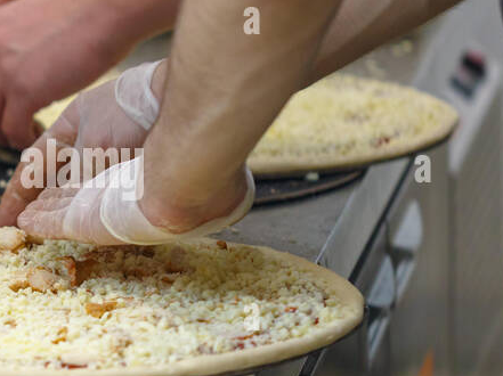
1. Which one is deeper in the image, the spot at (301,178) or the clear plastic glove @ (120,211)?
the spot at (301,178)
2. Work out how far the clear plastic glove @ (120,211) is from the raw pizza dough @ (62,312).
0.07 m
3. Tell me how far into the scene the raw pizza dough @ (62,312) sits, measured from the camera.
1.46 m
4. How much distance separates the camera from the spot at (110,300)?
1.47 m
